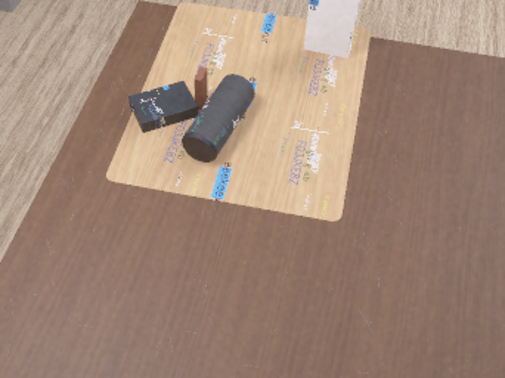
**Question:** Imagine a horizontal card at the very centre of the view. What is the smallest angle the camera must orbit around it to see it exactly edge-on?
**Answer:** 51 deg

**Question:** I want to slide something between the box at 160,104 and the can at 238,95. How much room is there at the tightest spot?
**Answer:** 1.3 cm

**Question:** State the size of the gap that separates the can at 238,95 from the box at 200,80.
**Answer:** 1.3 cm

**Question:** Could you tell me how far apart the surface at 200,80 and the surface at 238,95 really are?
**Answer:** 5.8 cm

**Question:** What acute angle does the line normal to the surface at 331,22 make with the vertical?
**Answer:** 90 deg

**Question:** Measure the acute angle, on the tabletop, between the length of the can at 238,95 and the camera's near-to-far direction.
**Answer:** 21 deg

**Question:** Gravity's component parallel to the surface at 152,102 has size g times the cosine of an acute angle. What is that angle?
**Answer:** 90 deg

